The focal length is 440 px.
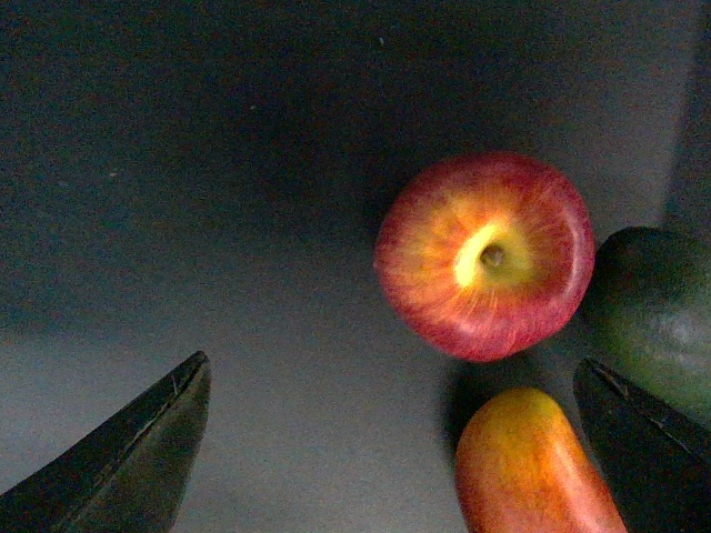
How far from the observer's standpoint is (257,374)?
0.693 ft

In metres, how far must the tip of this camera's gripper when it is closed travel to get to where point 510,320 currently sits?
0.07

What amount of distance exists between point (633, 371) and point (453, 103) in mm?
145

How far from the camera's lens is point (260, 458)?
21.2 cm

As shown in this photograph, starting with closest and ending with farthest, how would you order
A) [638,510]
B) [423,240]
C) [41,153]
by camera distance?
[638,510] < [423,240] < [41,153]

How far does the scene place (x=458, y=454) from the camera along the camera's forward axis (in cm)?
19.5

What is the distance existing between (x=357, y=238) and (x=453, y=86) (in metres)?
0.09

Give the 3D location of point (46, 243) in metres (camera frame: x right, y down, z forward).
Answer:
(-0.145, -0.013, 0.205)

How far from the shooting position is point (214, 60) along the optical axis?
0.21 meters

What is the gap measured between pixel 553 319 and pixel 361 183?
0.347ft

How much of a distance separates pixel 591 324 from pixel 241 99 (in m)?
0.19

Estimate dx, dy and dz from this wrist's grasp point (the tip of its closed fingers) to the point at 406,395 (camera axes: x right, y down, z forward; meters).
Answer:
(0.017, 0.038, 0.114)

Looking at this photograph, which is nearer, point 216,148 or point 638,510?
point 638,510

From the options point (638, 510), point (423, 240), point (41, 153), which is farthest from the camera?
point (41, 153)

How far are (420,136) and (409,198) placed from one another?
0.07m

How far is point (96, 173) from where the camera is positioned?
0.21 m

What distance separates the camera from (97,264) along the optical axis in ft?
0.68

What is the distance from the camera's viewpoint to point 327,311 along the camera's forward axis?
8.34 inches

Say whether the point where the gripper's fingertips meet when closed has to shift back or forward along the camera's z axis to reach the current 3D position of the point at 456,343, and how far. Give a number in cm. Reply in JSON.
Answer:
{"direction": "forward", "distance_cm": 5.4}

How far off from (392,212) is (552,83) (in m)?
0.12

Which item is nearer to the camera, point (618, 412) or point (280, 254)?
point (618, 412)

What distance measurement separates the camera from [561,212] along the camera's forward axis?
14.5cm

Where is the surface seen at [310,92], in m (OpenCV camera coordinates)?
(-0.022, -0.085, 0.210)

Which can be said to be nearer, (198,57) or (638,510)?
(638,510)

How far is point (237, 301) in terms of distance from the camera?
0.688ft

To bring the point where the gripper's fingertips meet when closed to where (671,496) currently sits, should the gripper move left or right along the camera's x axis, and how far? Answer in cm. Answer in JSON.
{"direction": "right", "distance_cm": 4.5}

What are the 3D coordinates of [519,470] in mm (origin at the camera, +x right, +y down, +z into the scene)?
(63, 76, 168)
